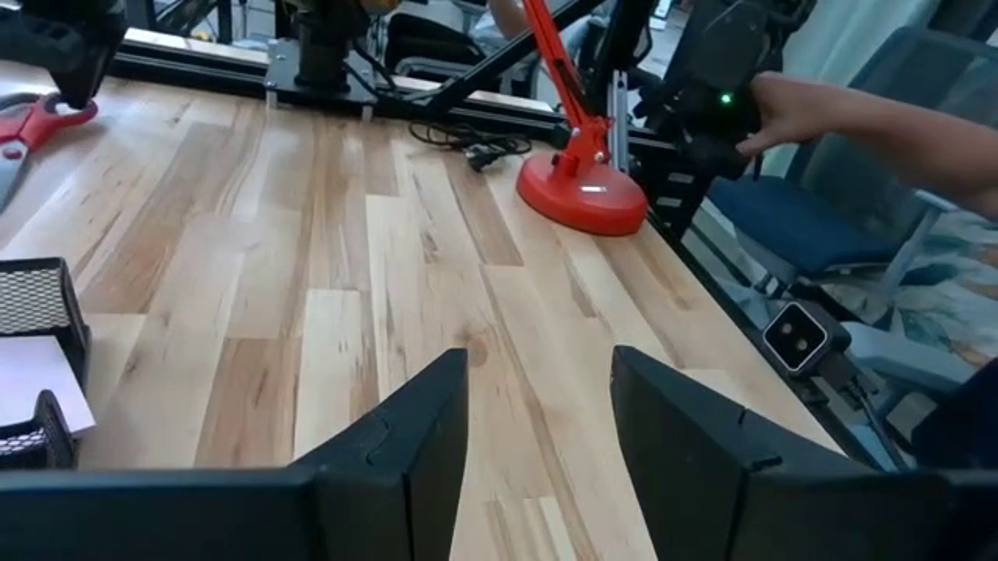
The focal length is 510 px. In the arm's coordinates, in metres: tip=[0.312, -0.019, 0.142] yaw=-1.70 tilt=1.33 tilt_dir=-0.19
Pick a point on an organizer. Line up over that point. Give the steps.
Organizer: at (39, 309)
Going straight down, the gripper lands: below the picture
Offset right in the picture ≈ -0.217 m
Offset up in the picture ≈ 0.117 m
Picture right, in the arm's axes = (cos(yaw), sin(yaw)) = (cos(-1.70), sin(-1.70)) = (-0.129, -0.992)
Picture up, in the arm's axes = (-sin(yaw), cos(yaw)) = (0.992, -0.129)
Move = offset right × picture right + offset up × picture up = -0.217 × (-0.129, -0.992) + 0.117 × (0.992, -0.129) = (0.144, 0.200) m
Target = tip + move = (0.312, -0.019) + (0.144, 0.200) = (0.456, 0.181) m
Length of the move = √(0.144² + 0.200²) = 0.246 m
Already lined up (within 0.02 m)? 0.246 ≥ 0.02, so no
